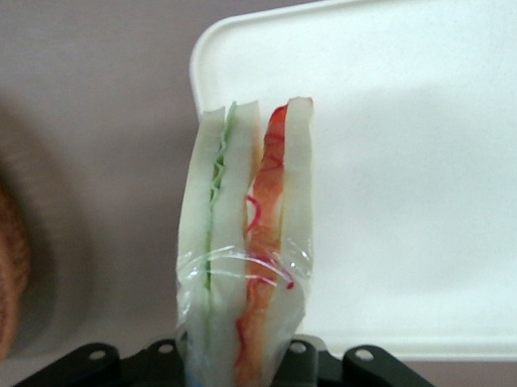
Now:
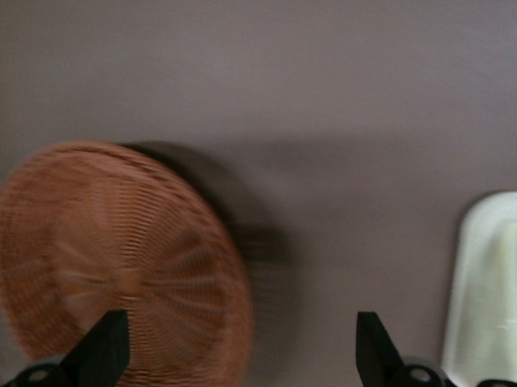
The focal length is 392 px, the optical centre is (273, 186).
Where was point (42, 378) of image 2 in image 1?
on the gripper
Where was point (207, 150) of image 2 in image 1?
out of view
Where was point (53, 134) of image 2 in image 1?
out of view
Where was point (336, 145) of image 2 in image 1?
[40, 19]
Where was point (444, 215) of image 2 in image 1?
[173, 74]
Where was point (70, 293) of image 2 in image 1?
out of view
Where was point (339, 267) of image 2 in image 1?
[96, 165]
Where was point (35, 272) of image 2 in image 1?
out of view
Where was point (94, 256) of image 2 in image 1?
out of view
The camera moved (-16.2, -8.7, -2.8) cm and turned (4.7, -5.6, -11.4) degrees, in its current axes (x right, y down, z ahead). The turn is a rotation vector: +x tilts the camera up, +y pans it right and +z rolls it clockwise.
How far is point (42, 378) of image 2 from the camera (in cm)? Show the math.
Match in image 1: it moves with the camera, so can't triangulate
Depth by eye: about 10.4 cm
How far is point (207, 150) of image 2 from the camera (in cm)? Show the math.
Match in image 1: out of view, so can't triangulate
Depth by eye: about 36.0 cm
